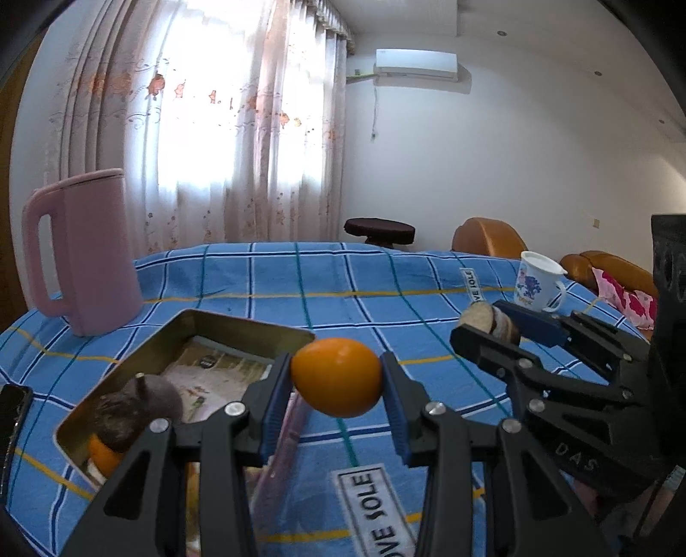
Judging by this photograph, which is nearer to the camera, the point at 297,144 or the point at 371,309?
the point at 371,309

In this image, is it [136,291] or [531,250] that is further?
[531,250]

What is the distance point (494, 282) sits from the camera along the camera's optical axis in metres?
0.46

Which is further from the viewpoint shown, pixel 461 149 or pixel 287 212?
pixel 461 149

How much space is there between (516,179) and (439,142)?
2.740ft

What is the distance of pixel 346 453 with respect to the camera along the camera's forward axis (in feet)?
0.54

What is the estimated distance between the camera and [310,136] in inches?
72.43

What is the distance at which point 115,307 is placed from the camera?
262 mm

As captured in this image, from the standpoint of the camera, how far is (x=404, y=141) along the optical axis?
2.18 metres

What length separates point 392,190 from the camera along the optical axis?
2.40 m

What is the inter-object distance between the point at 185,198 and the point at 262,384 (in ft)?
4.00

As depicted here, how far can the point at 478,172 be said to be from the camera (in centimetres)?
204.0

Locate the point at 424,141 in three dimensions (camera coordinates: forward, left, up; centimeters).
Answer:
(211.2, -85.5, 145.7)

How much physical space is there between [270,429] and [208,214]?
125.9cm

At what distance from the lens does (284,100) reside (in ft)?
4.48

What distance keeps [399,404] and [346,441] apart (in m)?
0.12

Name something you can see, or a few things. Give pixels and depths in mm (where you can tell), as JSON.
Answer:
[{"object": "rectangular metal tin", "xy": [240, 328], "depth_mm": 242}, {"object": "blue checked cloth", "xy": [326, 274], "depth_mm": 410}, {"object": "white ceramic mug", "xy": [536, 283], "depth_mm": 373}, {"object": "tall matte pink jug", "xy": [86, 253]}]

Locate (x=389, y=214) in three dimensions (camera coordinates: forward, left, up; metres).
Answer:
(2.491, -0.535, 0.783)
